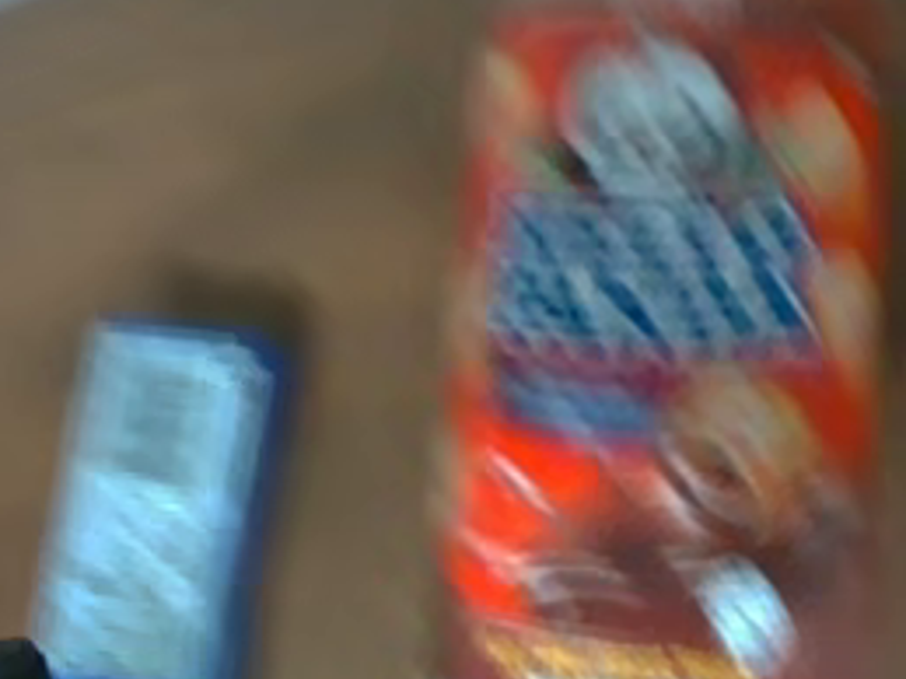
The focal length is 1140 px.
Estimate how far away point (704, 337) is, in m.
0.194
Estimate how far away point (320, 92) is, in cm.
26.7
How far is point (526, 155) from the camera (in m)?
0.210
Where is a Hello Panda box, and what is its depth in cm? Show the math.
Location: (655, 460)
Edges: (449, 329), (875, 340)
Apparent size = sqrt((875 - 449)**2 + (340 - 329)**2) = 426 px
Physical size ~ 7.6 cm
Distance = focal length * physical size / apparent size = 1140 * 7.6 / 426 = 20.3 cm
